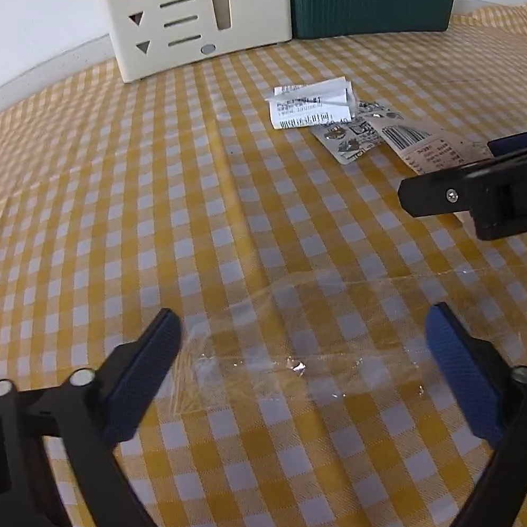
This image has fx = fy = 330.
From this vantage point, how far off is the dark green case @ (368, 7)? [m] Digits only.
0.351
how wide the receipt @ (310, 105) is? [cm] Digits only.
2.8
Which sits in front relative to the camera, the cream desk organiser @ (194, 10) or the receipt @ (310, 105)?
receipt
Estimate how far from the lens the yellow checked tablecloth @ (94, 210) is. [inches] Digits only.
7.0
